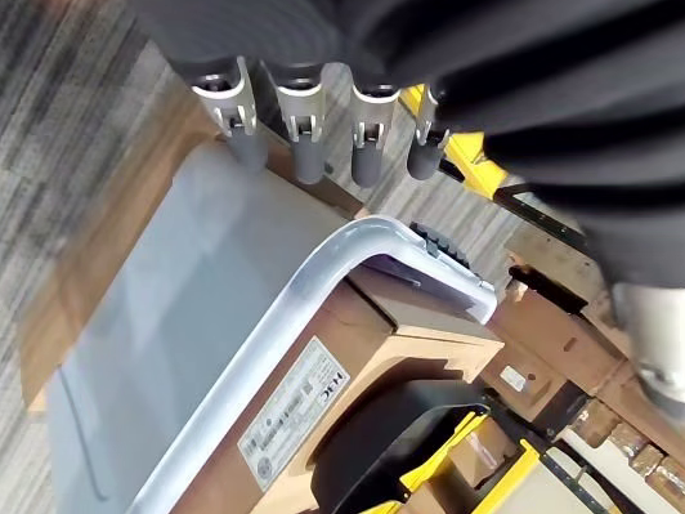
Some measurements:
Along the viewing direction, how far away is pixel (577,72), in cm? No need to be exact. Digits only.
5
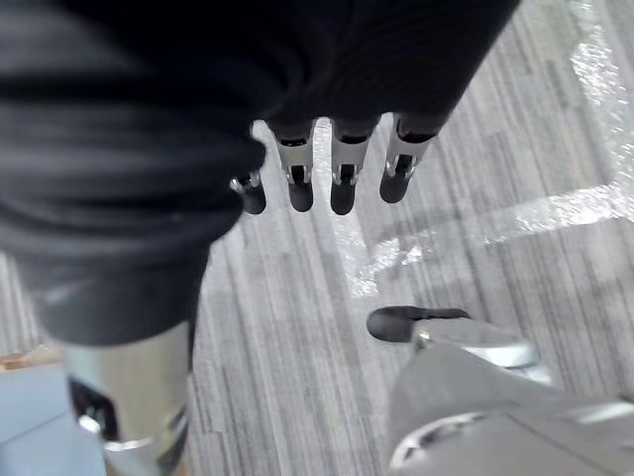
Along the viewing direction, how far away is pixel (606,422), in cm? No need to be exact. Digits only.
15
